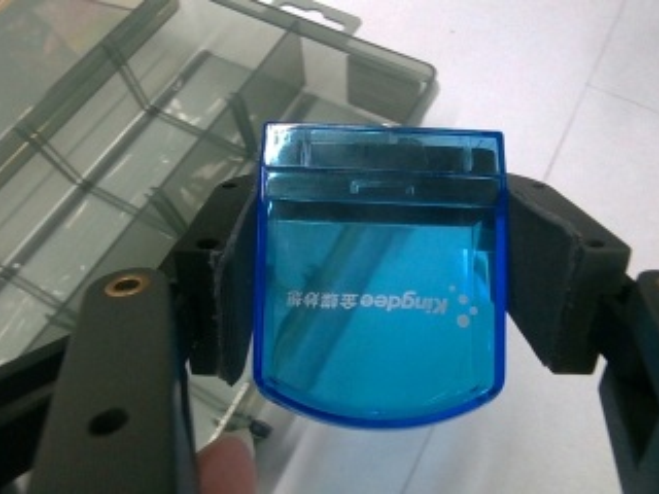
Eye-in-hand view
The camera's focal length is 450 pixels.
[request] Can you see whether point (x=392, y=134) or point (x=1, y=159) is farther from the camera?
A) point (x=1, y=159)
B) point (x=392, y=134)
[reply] A
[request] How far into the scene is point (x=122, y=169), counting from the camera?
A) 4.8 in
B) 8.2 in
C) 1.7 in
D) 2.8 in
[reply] B
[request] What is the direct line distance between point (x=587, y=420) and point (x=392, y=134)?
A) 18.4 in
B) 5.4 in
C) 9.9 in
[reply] B
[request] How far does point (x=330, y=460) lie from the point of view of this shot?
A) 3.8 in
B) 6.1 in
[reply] B
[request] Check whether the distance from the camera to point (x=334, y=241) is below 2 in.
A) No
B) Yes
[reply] A
